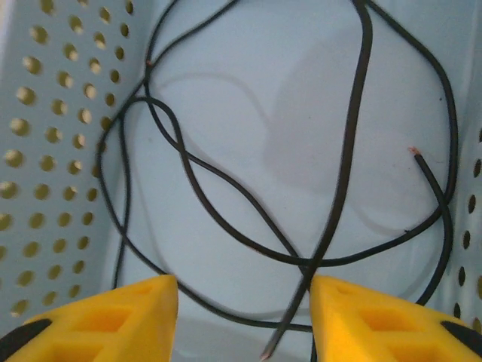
Exercise: find the lateral displacement from the fingertips to the blue basket located at 45,173.
0.102 m to the left
Depth to the blue basket located at 45,173, please.
about 0.150 m
How much do I need to move up or down, in my own frame, to center the gripper on the blue basket located at 45,173?
0.009 m up
